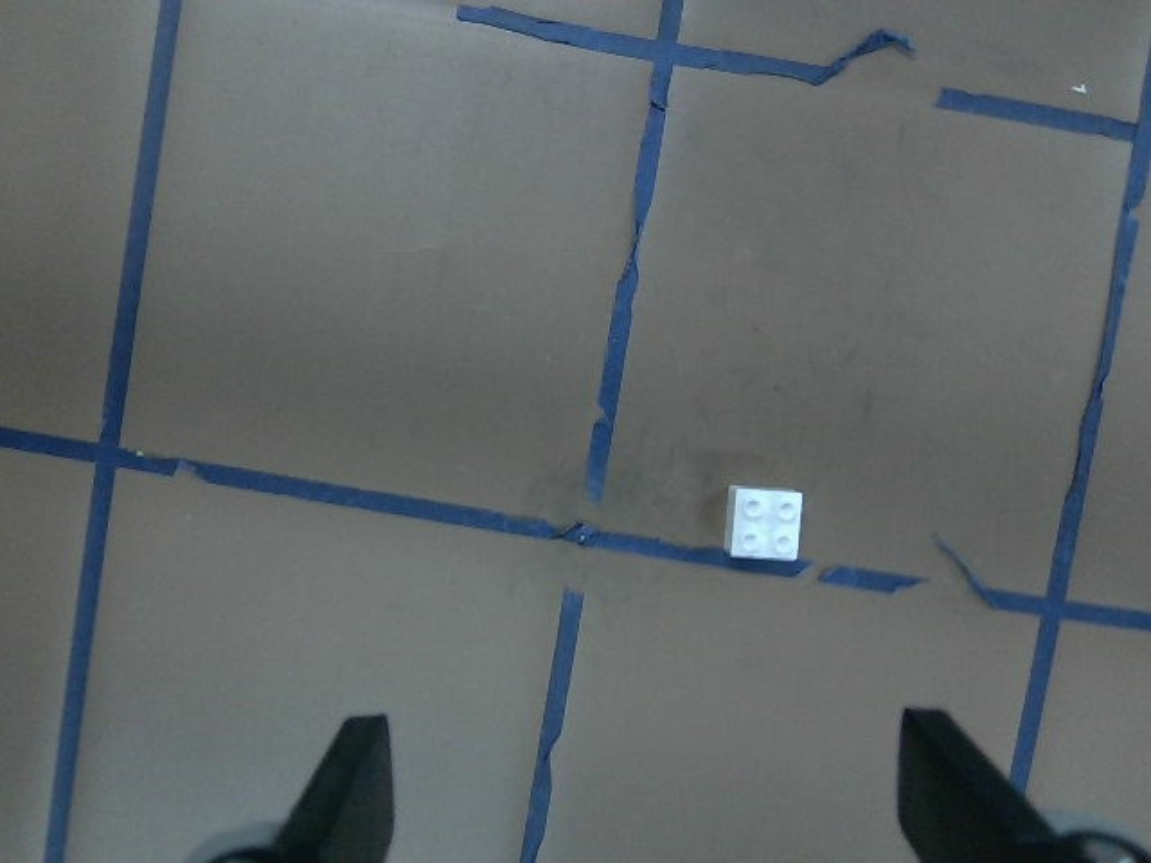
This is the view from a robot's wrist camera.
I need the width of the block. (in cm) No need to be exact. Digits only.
3
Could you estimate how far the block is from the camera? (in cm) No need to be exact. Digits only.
40
